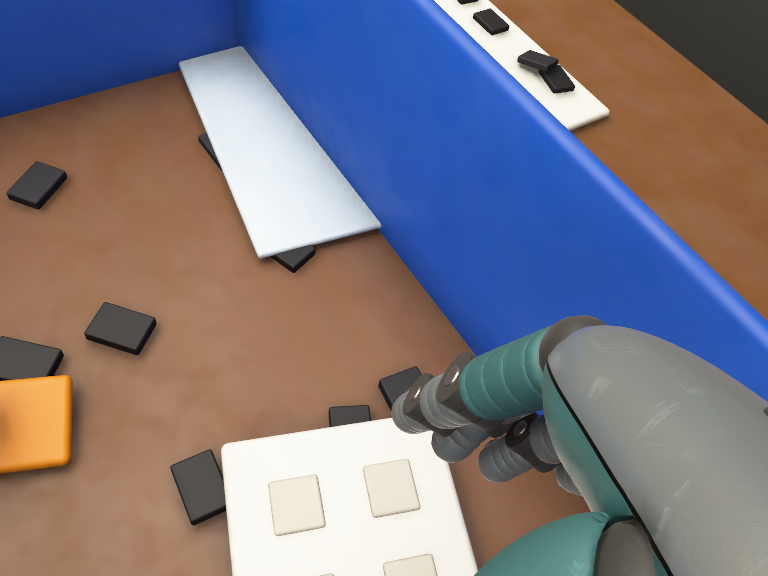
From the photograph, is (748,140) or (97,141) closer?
(97,141)

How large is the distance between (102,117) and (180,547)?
0.325 meters

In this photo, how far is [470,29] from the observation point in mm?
625

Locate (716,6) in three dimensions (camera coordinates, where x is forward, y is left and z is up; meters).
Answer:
(1.061, -0.513, 0.434)

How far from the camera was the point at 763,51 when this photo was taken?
1027 mm

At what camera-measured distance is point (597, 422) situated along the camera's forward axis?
0.108 meters

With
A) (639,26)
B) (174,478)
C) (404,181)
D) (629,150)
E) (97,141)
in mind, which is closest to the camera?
(174,478)

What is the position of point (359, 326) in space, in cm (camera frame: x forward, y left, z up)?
(43.7, 1.6, -2.4)

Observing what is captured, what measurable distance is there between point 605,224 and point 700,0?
0.980 metres

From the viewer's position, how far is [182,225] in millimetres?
465

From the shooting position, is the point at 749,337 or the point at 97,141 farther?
the point at 97,141

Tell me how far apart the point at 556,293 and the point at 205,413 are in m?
0.205

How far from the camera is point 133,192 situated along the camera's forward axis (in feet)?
1.560

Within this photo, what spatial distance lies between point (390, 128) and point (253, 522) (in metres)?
0.236

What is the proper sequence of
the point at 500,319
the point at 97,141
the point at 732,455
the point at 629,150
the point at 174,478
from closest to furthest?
the point at 732,455, the point at 174,478, the point at 500,319, the point at 97,141, the point at 629,150

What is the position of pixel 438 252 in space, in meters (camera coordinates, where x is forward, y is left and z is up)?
(0.425, -0.034, 0.022)

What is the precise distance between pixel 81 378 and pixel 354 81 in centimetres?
24.1

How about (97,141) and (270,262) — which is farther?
(97,141)

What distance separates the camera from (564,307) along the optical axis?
34.0 cm

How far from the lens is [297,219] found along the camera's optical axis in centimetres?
47.0

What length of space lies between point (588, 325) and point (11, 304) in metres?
0.382

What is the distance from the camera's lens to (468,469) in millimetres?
391

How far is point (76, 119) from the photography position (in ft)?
1.668
